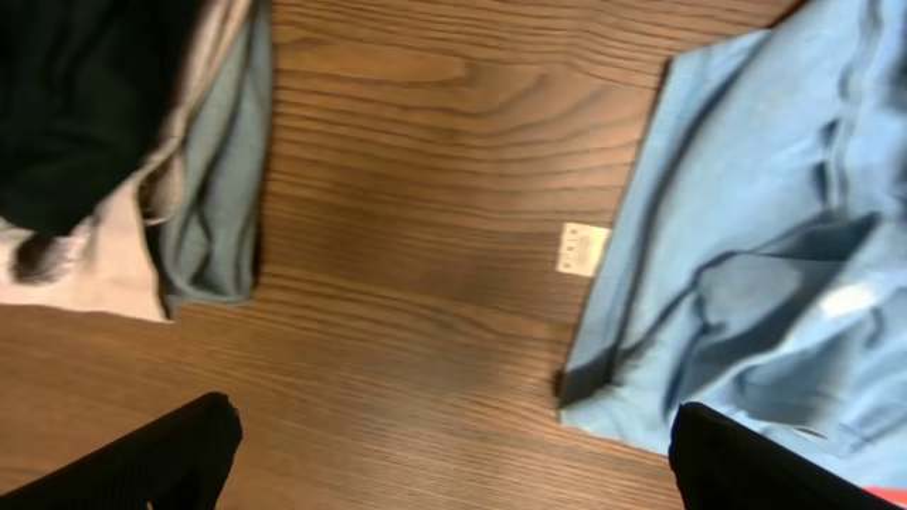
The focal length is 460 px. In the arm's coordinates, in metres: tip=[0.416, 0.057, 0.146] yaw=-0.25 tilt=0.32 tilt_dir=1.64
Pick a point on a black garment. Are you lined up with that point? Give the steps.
Black garment: at (89, 50)
Going straight down, the gripper lands at: (482, 275)
Gap right in the image ~ -0.123 m
Gap up in the image ~ 0.090 m
Image right, in the arm's axes = (cos(yaw), sin(yaw)) = (cos(-0.25), sin(-0.25)) = (0.969, -0.247)
Image up, in the arm's axes = (-sin(yaw), cos(yaw)) = (0.247, 0.969)
Move = gap right * image right + gap up * image up = -0.123 * (0.969, -0.247) + 0.090 * (0.247, 0.969) = (-0.097, 0.118) m
Goal = tip + move = (0.416, 0.057) + (-0.097, 0.118) = (0.319, 0.175) m
Distance to move = sqrt((-0.097)**2 + 0.118**2) = 0.153 m
Lined up (within 0.02 m)? 0.153 >= 0.02, so no
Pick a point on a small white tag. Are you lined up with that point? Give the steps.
Small white tag: at (584, 238)
Going straight down, the gripper lands at: (482, 275)
Gap right in the image ~ 0.053 m
Gap up in the image ~ 0.021 m
Image right, in the arm's axes = (cos(yaw), sin(yaw)) = (cos(-0.25), sin(-0.25)) = (0.969, -0.247)
Image up, in the arm's axes = (-sin(yaw), cos(yaw)) = (0.247, 0.969)
Move = gap right * image right + gap up * image up = 0.053 * (0.969, -0.247) + 0.021 * (0.247, 0.969) = (0.057, 0.007) m
Goal = tip + move = (0.416, 0.057) + (0.057, 0.007) = (0.473, 0.064) m
Distance to move = sqrt(0.057**2 + 0.007**2) = 0.057 m
Lined up (within 0.02 m)? 0.057 >= 0.02, so no
